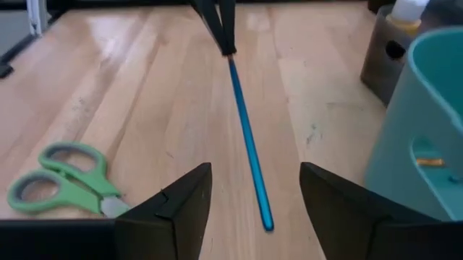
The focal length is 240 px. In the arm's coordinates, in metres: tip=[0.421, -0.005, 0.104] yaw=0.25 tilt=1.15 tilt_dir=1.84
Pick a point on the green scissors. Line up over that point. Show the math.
Green scissors: at (100, 201)
Where the gripper would land: (251, 247)
Offset right in the image ≈ -0.129 m
Offset up in the image ≈ 0.035 m
Image right, in the arm's axes = (cos(yaw), sin(yaw)) = (cos(0.25), sin(0.25)) = (0.969, 0.247)
Image up, in the arm's axes = (-sin(yaw), cos(yaw)) = (-0.247, 0.969)
Move = offset right × image right + offset up × image up = -0.129 × (0.969, 0.247) + 0.035 × (-0.247, 0.969) = (-0.134, 0.002) m
New position = tip + move = (0.421, -0.005) + (-0.134, 0.002) = (0.287, -0.003) m
Length of the move = √((-0.134)² + 0.002²) = 0.134 m
Lined up already (within 0.02 m)? 0.134 ≥ 0.02, so no
